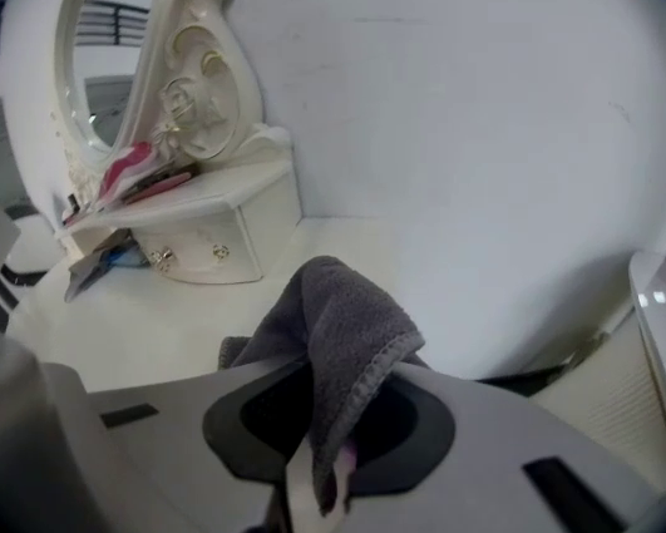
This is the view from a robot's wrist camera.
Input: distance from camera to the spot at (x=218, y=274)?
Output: About 16.4 centimetres
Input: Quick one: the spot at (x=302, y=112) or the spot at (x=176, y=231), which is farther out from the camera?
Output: The spot at (x=302, y=112)
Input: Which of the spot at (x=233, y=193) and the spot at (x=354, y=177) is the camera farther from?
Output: The spot at (x=354, y=177)
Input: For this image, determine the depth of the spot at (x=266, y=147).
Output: About 19.2 centimetres
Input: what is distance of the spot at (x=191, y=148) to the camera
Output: About 19.4 centimetres
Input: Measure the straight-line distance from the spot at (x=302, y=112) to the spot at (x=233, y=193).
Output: About 16.4 centimetres
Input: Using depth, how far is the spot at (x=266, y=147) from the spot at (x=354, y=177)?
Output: About 11.9 centimetres
